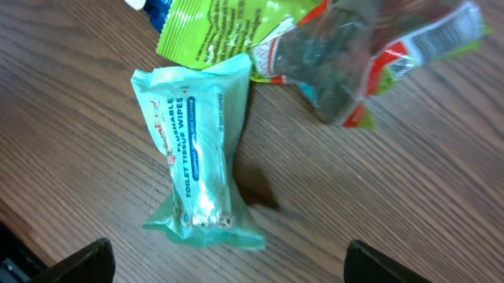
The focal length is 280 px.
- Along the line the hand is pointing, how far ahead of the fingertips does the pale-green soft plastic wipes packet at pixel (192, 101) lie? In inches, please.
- Roughly 3 in.
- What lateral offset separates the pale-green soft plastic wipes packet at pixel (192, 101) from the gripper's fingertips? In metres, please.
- Close to 0.02 m left.
